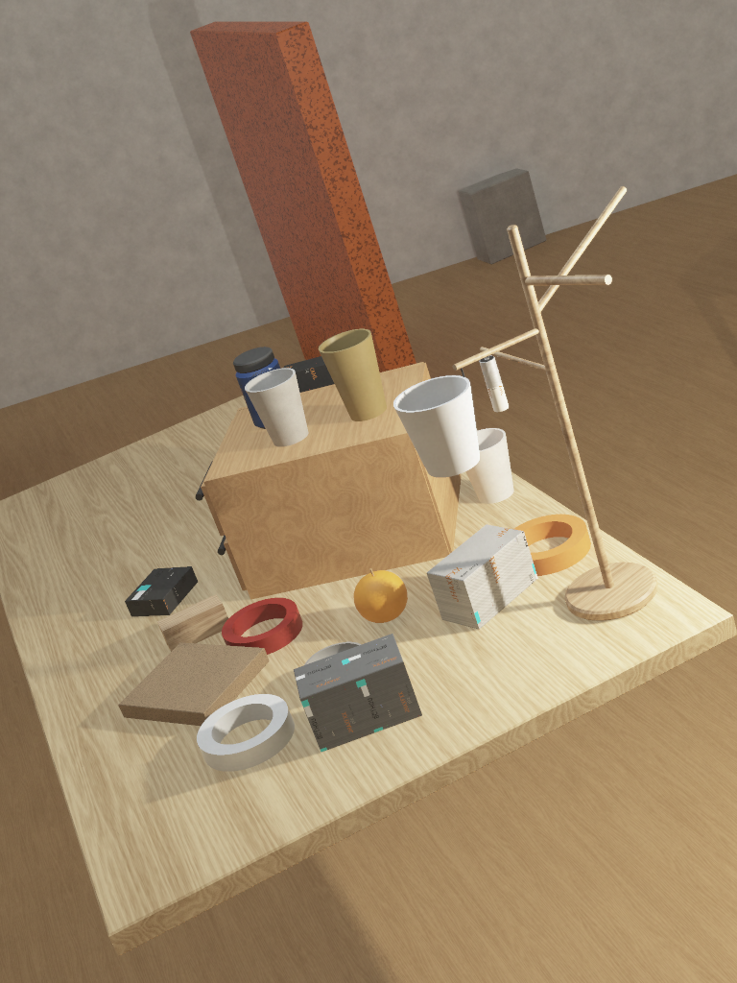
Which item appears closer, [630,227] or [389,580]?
[389,580]

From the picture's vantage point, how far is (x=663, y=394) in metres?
3.582

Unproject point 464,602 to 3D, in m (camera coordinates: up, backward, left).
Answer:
(-0.134, -1.679, -0.116)

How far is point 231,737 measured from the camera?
1644 mm

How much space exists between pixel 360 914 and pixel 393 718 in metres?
0.771

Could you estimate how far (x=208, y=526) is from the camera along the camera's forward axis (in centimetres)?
220.6

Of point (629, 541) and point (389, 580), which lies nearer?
point (389, 580)

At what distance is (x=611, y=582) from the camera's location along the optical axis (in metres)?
1.650

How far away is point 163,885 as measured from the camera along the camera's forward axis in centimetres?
143.7

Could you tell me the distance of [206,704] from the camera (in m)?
1.686

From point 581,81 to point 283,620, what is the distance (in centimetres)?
358.8

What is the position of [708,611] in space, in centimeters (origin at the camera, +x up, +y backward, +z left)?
(-13.6, -157.2, -38.4)

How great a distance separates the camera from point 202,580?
6.700 ft

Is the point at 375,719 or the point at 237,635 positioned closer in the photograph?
the point at 375,719

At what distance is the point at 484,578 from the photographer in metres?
1.682

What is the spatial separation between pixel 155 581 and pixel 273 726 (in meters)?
0.492

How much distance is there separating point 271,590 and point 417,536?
0.225 m
